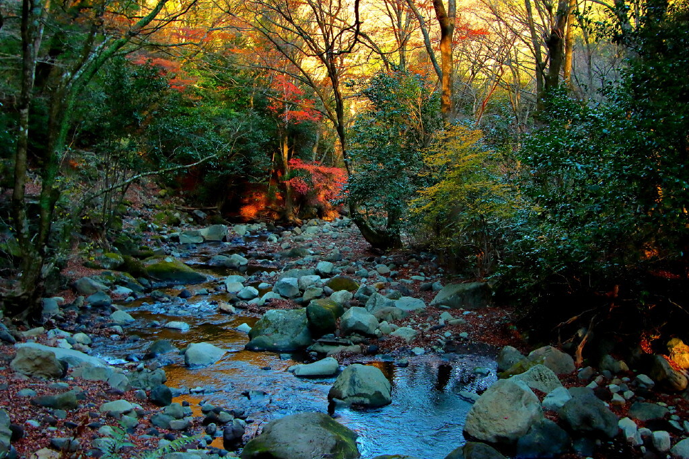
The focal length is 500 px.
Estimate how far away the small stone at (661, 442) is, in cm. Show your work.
Edges: (661, 430), (661, 452)
Physical size ≈ 18.9 cm
Size in the image = 452 - 430 = 22 px
Distance from the camera = focal length × physical size / size in the image = 500 × 18.9 / 22 = 429.5 cm
